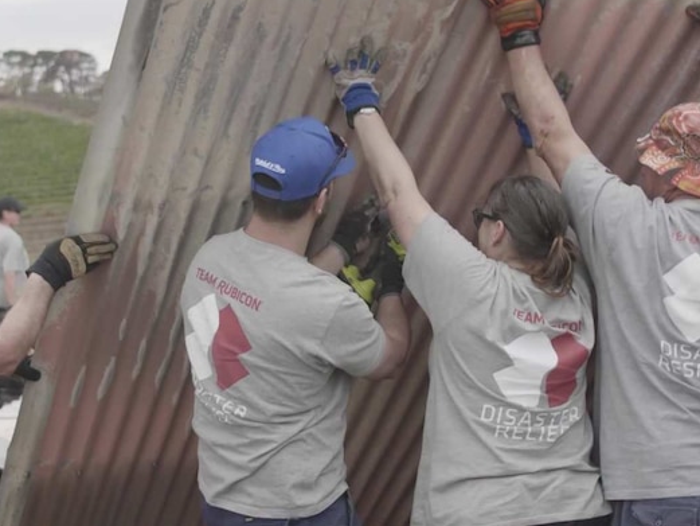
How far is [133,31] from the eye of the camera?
12.4 feet

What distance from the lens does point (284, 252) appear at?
3416 millimetres

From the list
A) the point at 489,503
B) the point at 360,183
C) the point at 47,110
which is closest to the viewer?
the point at 489,503

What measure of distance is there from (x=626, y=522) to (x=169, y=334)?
153cm

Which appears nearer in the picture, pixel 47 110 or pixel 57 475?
pixel 57 475

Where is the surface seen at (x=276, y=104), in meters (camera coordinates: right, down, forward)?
(-0.22, -0.47, 3.77)

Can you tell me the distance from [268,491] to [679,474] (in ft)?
3.49

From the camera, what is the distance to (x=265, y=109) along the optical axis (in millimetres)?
3772

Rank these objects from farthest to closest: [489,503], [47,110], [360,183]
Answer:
[47,110], [360,183], [489,503]

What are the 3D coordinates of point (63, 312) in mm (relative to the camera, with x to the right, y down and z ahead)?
(-906, 157, 3999)

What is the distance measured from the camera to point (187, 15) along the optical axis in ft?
12.2

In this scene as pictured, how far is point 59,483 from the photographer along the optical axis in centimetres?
415

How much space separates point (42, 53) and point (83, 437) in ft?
145

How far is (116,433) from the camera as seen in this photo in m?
4.11

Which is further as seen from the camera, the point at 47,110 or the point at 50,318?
the point at 47,110

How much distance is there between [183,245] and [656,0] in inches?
62.0

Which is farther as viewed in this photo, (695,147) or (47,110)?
(47,110)

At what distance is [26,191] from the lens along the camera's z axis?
3061cm

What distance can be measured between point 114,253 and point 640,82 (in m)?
1.67

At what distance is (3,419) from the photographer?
329 inches

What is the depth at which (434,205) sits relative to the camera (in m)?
3.91

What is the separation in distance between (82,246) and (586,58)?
5.25 feet

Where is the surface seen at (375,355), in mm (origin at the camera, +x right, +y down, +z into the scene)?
(68, 247, 3394)
